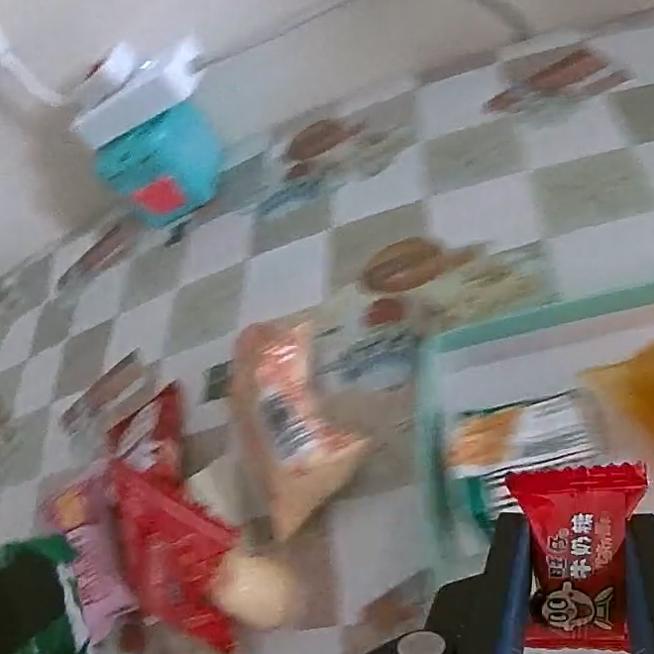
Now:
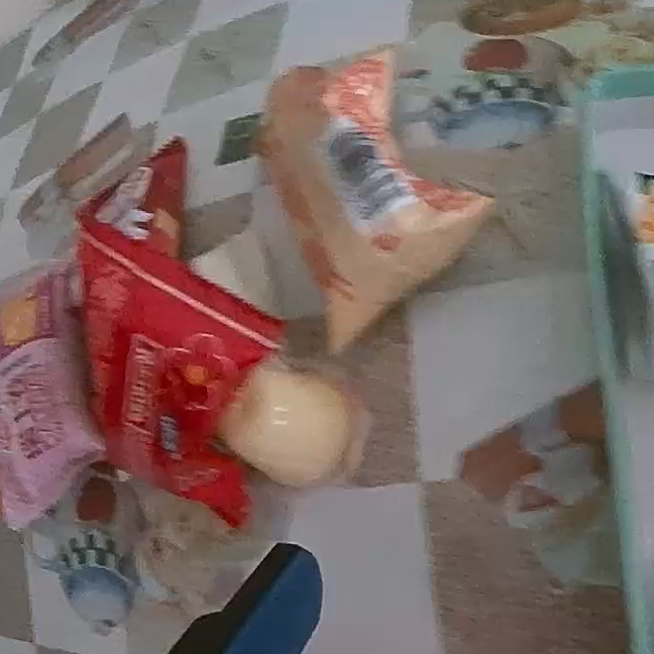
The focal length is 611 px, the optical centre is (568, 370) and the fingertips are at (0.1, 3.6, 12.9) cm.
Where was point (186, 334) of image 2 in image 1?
[181, 534]
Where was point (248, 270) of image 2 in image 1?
[224, 485]
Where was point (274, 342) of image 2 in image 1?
[238, 539]
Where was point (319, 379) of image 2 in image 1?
[270, 560]
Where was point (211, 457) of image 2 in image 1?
[205, 611]
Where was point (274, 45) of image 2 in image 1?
[237, 301]
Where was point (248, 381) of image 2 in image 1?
[223, 563]
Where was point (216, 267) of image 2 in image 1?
[204, 483]
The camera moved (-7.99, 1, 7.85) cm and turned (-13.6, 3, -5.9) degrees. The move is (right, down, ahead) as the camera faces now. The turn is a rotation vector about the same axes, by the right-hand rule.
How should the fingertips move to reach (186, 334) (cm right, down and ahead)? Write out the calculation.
Same point in image 1: (181, 534)
Lens distortion: too large to triangulate
Depth ≈ 13.0 cm
Right of the camera ≈ -9.5 cm
Down from the camera ≈ -0.9 cm
Offset = (right, down, depth) − fingertips = (-9.5, -0.9, 13.0) − (0.1, 3.6, 12.9) = (-9.6, -4.5, 0.1) cm
Between the fingers? no
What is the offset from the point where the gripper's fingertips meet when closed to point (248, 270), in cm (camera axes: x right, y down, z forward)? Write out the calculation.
Same point in image 1: (224, 485)
Lens distortion: too large to triangulate
Depth ≈ 18.9 cm
Right of the camera ≈ -11.1 cm
Down from the camera ≈ -3.5 cm
Offset = (right, down, depth) − fingertips = (-11.1, -3.5, 18.9) − (0.1, 3.6, 12.9) = (-11.2, -7.1, 6.0) cm
Between the fingers? no
